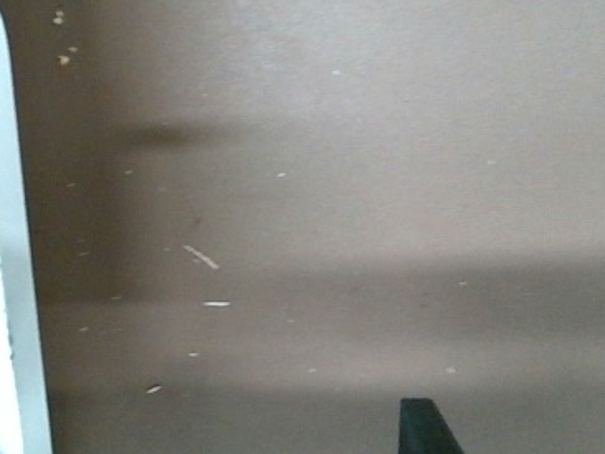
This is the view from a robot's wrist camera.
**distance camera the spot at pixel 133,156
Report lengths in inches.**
10.5

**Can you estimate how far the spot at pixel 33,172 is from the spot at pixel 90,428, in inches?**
4.7

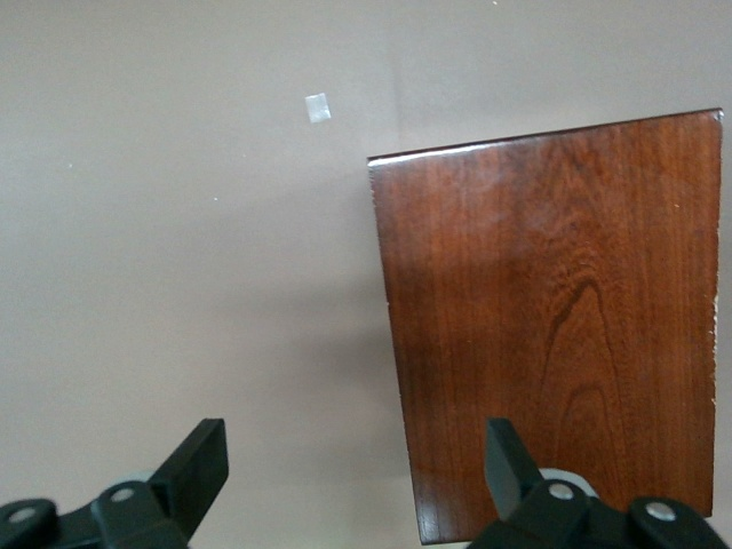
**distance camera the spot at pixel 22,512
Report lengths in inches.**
3.9

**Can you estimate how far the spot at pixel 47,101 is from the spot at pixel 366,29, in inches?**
15.3

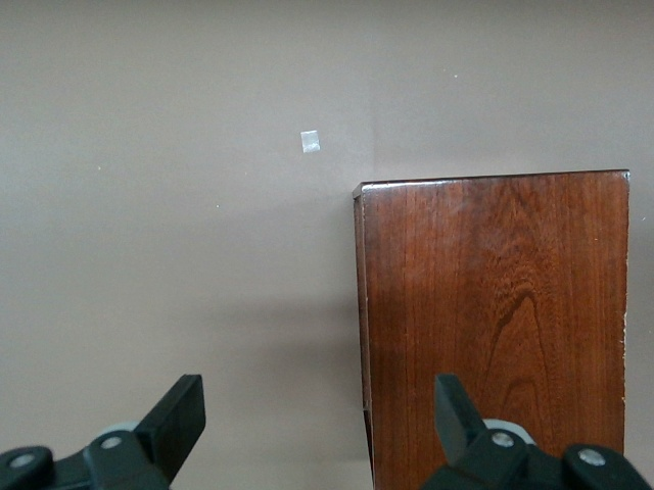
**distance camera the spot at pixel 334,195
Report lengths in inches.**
22.9

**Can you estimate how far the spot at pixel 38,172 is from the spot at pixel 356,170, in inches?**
18.5

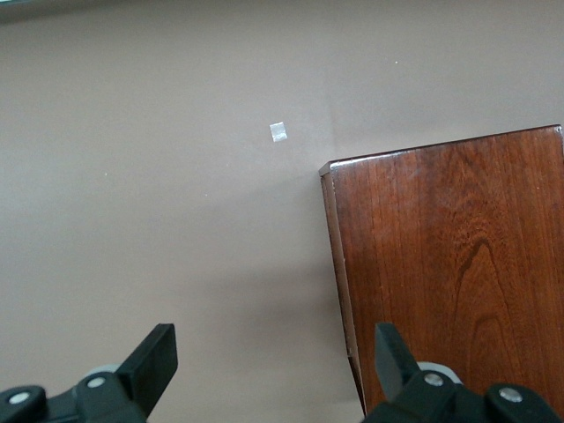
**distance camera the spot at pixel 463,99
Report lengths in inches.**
22.4

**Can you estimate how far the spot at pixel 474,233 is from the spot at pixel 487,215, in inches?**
1.0

